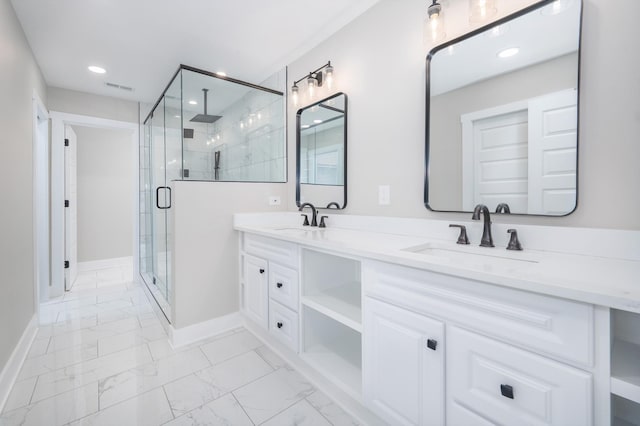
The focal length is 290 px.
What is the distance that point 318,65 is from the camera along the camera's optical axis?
2.41 metres

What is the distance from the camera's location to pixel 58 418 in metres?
1.43

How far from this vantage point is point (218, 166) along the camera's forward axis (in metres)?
2.59

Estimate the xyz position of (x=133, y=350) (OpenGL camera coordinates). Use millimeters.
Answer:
(-1354, -999, -2098)

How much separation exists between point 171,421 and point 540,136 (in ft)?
7.06

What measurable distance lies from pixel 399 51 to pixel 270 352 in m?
2.17

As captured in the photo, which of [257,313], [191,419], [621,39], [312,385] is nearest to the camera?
[621,39]

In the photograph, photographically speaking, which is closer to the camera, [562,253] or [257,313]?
[562,253]

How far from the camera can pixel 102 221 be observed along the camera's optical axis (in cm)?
476

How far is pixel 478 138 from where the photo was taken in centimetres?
143

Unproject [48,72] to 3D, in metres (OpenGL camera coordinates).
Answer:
(-2.74, 1.42, -2.91)

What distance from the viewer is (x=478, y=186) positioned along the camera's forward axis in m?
1.43

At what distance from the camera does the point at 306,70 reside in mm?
2520

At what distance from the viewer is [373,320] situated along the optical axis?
4.16 feet

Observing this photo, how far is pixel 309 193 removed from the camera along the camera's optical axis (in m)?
2.51

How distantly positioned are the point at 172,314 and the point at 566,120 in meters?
2.66

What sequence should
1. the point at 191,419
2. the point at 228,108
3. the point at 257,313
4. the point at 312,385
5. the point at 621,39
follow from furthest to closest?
1. the point at 228,108
2. the point at 257,313
3. the point at 312,385
4. the point at 191,419
5. the point at 621,39

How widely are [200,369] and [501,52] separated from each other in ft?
8.03

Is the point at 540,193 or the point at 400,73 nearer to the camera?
the point at 540,193

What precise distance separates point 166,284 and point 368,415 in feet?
6.95

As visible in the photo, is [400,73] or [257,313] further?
[257,313]

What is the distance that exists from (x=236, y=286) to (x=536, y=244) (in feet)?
6.93

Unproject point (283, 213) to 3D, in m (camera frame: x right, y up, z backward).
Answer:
(-0.34, 0.00, -2.69)
